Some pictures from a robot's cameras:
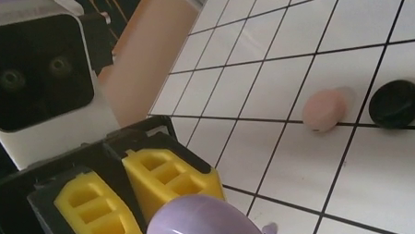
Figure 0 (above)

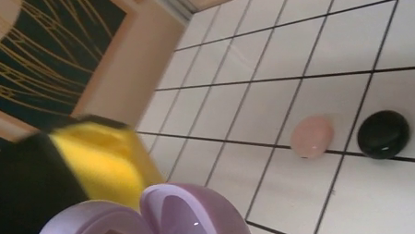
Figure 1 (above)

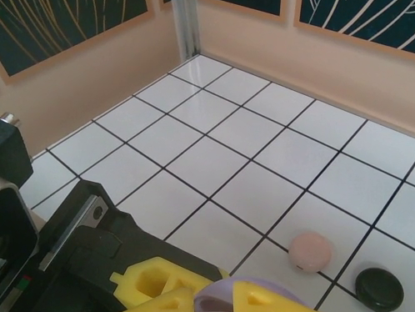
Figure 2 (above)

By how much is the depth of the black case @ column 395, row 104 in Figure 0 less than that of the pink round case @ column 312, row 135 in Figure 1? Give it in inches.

2.5 inches.

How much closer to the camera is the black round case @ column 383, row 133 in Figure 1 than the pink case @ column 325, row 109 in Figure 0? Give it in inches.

2.2 inches.

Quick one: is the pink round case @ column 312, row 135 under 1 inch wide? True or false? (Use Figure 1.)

False.

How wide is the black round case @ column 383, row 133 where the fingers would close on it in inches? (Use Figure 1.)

1.9 inches.

